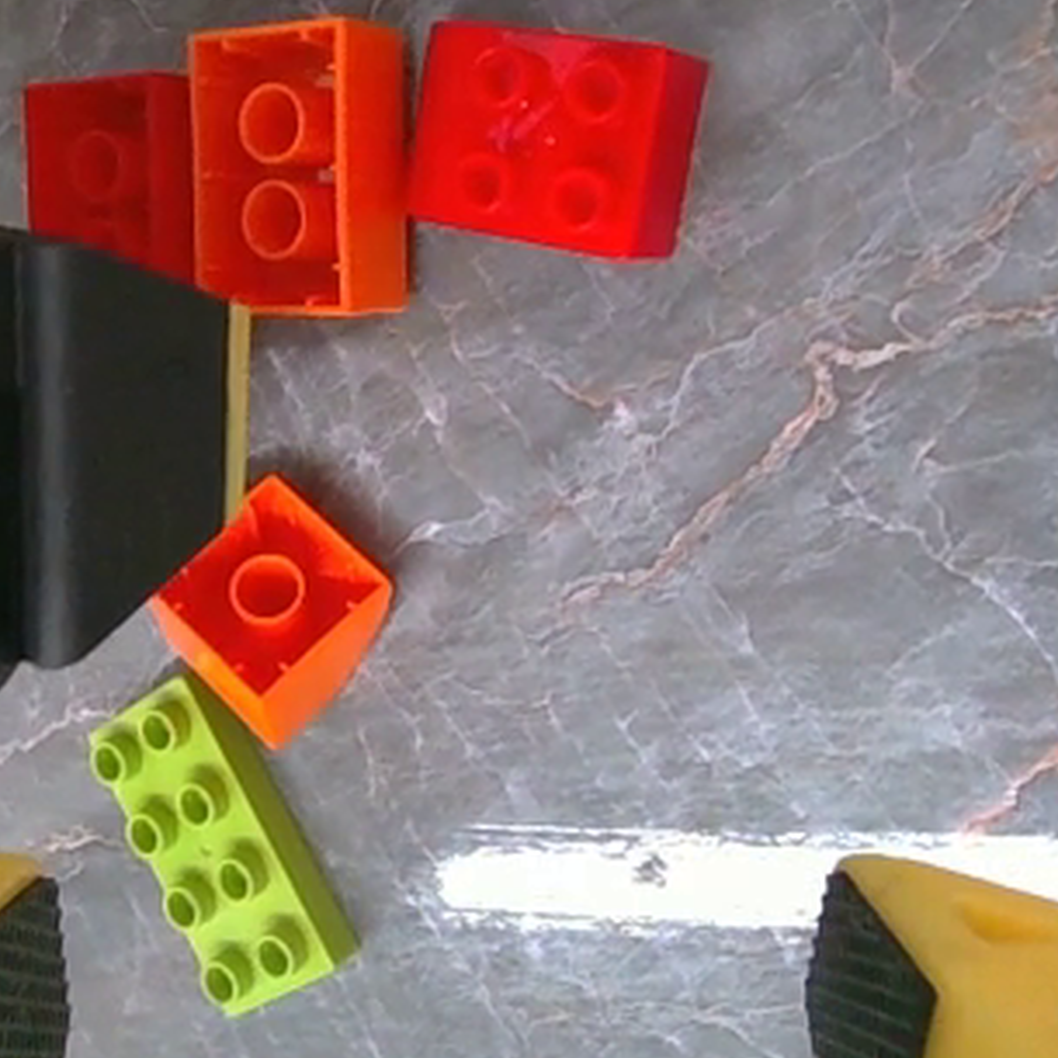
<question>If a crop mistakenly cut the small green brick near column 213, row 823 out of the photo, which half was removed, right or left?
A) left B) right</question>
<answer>A</answer>
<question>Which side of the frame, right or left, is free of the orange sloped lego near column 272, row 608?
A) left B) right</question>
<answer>B</answer>
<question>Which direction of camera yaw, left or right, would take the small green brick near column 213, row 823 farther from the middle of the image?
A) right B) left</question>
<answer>A</answer>
